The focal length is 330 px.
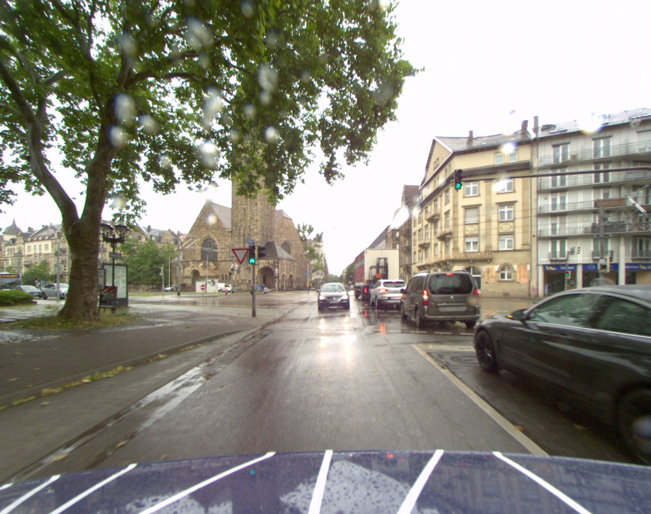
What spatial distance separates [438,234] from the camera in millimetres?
46946

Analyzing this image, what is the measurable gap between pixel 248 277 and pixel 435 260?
131 feet

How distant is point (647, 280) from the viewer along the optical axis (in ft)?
121

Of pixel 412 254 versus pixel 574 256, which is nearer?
pixel 574 256

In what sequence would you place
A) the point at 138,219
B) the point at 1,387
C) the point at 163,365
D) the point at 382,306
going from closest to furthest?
the point at 1,387
the point at 163,365
the point at 382,306
the point at 138,219

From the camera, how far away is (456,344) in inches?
322

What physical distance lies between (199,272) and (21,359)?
72995mm

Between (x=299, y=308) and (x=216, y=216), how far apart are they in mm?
61013

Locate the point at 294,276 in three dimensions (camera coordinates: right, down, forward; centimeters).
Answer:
(-680, 445, 7221)

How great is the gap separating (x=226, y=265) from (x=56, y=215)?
6356 cm

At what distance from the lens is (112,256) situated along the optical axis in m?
13.4

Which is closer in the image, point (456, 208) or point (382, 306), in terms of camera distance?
point (382, 306)

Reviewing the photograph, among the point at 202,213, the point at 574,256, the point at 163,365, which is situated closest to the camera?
the point at 163,365

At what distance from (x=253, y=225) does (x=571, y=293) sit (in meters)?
56.3

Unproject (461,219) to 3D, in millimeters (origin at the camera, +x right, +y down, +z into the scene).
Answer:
(17545, -4702, 42507)

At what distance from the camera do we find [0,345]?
314 inches

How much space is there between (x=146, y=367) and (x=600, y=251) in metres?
44.7

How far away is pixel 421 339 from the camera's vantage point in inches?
346

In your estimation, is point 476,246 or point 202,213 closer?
point 476,246

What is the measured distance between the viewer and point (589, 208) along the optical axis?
3689 centimetres

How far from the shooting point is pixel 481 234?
4131 cm

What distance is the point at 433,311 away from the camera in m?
9.34

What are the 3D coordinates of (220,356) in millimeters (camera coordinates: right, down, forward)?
(-2391, 2306, 7333)
